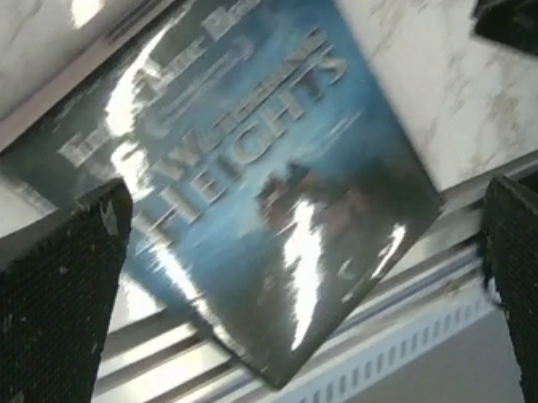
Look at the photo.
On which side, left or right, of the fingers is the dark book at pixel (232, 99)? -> Looks like left.
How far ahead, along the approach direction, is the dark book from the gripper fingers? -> About 0.091 m along the axis.
